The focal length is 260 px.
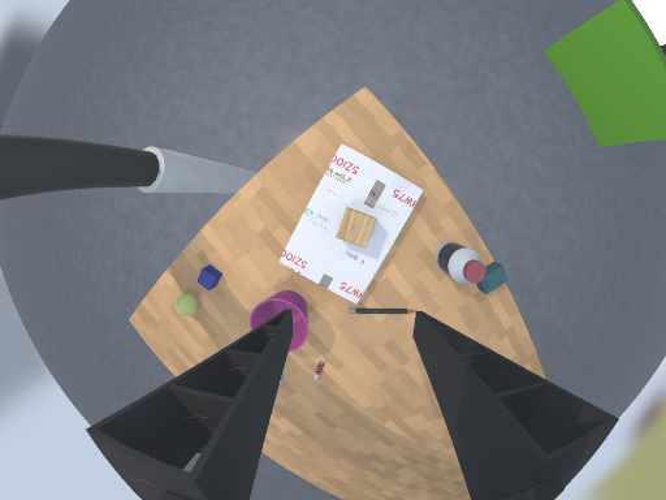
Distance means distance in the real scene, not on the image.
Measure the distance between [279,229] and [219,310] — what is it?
200 mm

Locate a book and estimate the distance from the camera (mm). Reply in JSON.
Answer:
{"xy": [325, 214], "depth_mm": 387}

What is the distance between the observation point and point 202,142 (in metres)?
1.176

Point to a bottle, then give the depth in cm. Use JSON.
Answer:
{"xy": [459, 262], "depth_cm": 32.9}

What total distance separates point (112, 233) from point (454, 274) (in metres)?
1.921

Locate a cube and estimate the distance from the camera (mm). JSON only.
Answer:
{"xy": [210, 277], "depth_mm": 413}

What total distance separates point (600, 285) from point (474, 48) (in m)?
1.816

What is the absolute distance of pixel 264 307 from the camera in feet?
1.346

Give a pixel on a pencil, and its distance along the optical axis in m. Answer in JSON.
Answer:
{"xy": [380, 310], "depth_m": 0.427}

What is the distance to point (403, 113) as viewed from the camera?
1098 millimetres

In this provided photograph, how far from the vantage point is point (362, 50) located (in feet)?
3.418

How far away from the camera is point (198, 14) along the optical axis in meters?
1.011

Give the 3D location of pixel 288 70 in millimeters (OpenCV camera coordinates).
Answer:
(-225, -899, 1085)

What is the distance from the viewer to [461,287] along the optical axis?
1.378 ft

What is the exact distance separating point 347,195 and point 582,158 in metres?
1.760

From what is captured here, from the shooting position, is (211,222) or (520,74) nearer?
(211,222)

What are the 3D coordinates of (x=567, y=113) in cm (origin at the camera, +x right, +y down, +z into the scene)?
(146.4, -84.8, 99.3)

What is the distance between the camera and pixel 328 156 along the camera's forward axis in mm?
394

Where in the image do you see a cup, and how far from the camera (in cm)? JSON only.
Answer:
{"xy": [279, 306], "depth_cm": 44.2}

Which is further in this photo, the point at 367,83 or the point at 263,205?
the point at 367,83

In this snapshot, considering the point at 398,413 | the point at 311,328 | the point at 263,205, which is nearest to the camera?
the point at 263,205

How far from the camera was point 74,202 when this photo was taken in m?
1.292

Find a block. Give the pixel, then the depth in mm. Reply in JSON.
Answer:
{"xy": [355, 227], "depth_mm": 345}
